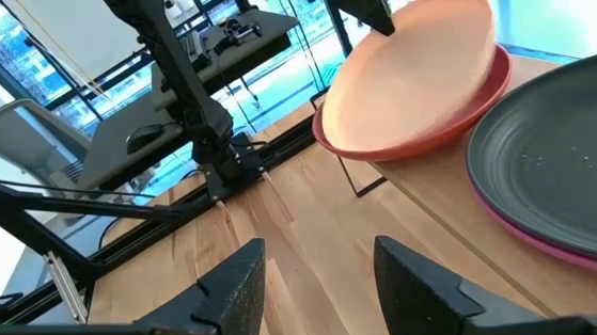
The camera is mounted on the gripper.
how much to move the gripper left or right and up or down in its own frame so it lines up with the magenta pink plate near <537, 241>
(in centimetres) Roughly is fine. Right by 14 centimetres / down by 4 centimetres.
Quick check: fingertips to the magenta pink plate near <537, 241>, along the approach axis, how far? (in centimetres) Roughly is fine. 8 centimetres.
